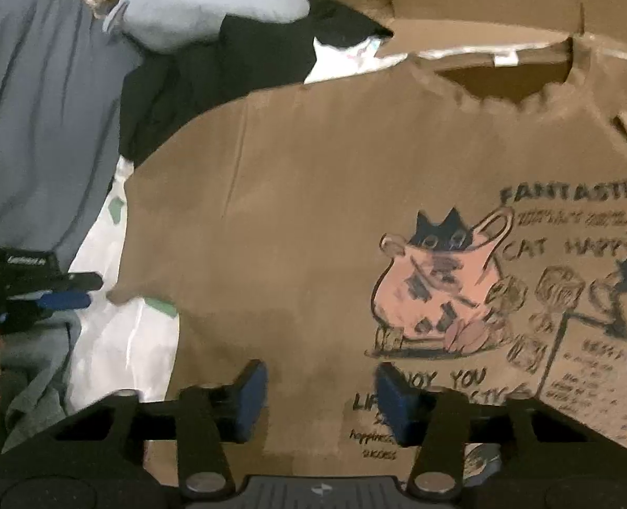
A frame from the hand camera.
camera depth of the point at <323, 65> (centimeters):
40.5
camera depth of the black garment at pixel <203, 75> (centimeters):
39.5
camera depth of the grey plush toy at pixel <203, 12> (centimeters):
38.0
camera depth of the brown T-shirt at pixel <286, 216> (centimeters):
31.5
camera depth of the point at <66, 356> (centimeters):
36.5
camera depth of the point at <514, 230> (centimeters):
24.2
